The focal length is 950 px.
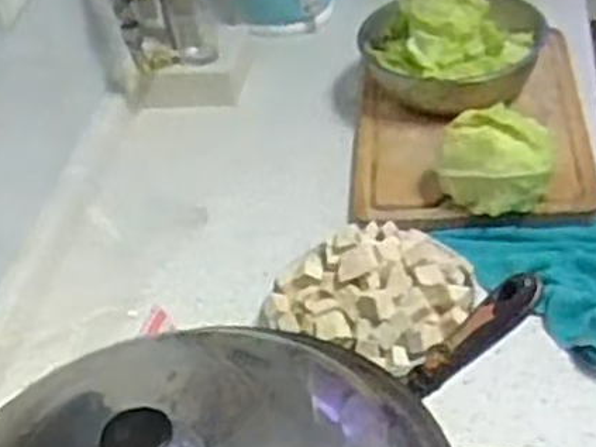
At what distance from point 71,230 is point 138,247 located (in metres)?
0.07

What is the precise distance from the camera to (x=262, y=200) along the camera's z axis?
1096 mm

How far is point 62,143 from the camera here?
3.327ft

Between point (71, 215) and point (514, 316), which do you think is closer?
point (514, 316)

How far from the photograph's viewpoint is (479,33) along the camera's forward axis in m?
1.11

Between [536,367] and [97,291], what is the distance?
43.9 centimetres

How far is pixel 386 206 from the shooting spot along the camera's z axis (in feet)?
3.29

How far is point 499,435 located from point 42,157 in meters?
0.53

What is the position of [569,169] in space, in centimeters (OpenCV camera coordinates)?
(27.9, -5.4, 96.7)

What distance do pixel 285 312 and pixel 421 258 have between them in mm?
134

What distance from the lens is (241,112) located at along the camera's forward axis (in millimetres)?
1231

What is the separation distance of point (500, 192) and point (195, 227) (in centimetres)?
33.6

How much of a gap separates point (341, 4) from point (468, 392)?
28.72 inches

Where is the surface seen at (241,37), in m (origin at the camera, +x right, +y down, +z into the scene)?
(-0.073, -0.245, 1.304)

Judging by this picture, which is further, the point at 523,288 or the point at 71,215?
the point at 71,215

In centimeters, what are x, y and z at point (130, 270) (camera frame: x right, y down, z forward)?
(-17.1, 4.9, 98.8)

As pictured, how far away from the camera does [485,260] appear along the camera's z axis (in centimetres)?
94.1

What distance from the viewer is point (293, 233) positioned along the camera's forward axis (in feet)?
3.49

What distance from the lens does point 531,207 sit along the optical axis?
3.135ft

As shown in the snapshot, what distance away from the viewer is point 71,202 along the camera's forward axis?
1.00 metres
